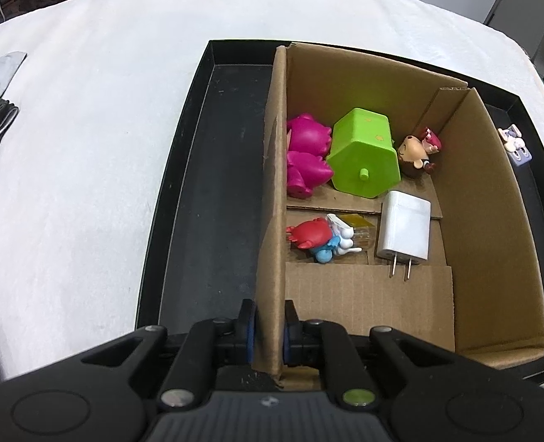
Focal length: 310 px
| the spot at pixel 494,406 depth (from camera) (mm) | 44 |
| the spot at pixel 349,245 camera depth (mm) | 209 |
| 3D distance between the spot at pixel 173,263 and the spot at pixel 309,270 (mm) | 102 |
